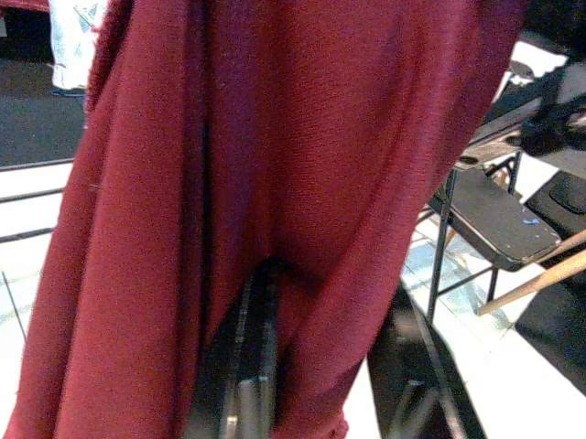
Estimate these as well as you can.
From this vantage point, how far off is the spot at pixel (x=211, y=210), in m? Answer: 0.090 meters
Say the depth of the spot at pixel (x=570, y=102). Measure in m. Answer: 0.076 meters
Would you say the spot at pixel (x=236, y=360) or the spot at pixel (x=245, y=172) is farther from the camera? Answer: The spot at pixel (x=245, y=172)
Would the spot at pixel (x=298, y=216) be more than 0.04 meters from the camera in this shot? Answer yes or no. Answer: Yes
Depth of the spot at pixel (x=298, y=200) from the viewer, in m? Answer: 0.091 meters
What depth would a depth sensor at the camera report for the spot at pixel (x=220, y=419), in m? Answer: 0.063 meters
